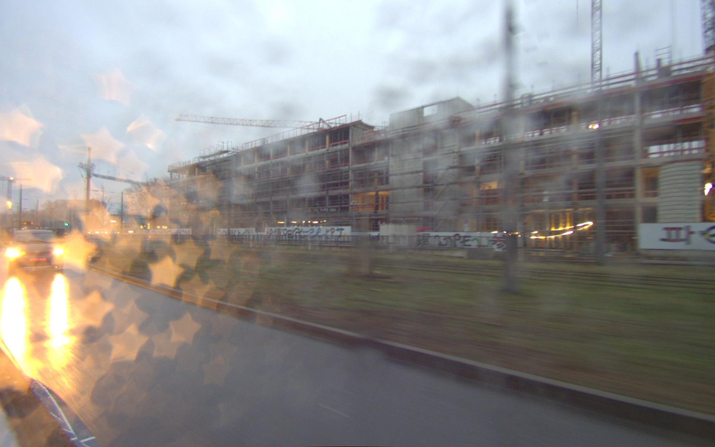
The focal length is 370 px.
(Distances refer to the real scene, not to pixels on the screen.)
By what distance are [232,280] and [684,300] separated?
37.3 feet

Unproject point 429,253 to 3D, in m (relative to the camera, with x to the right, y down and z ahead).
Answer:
(6.33, 2.47, 30.32)

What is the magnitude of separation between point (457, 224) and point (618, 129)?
19462 millimetres

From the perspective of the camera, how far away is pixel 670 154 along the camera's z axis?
34672mm

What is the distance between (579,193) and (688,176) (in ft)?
34.9

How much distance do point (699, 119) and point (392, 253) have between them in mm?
30196

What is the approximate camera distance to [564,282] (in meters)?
11.9

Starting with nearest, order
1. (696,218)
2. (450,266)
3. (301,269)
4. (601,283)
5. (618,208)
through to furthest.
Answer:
(601,283), (301,269), (450,266), (696,218), (618,208)

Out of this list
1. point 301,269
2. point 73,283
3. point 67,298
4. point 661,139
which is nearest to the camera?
point 67,298

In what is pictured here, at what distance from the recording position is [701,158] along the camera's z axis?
93.9 ft

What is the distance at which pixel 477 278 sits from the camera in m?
13.3

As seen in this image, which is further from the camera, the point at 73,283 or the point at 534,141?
the point at 534,141

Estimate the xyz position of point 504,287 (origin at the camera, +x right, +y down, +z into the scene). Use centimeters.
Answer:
(409, 169, 999)

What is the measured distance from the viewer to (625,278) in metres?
13.1

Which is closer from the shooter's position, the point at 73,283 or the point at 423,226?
the point at 73,283

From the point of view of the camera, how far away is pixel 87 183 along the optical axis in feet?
119

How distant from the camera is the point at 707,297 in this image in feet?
29.8

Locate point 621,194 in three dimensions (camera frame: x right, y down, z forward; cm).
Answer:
(3186, -323, 4387)

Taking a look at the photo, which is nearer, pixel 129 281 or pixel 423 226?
pixel 129 281

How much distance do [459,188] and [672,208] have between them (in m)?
22.4

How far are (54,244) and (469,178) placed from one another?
42.7m

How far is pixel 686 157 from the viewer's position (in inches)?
1335

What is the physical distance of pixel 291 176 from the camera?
68790mm
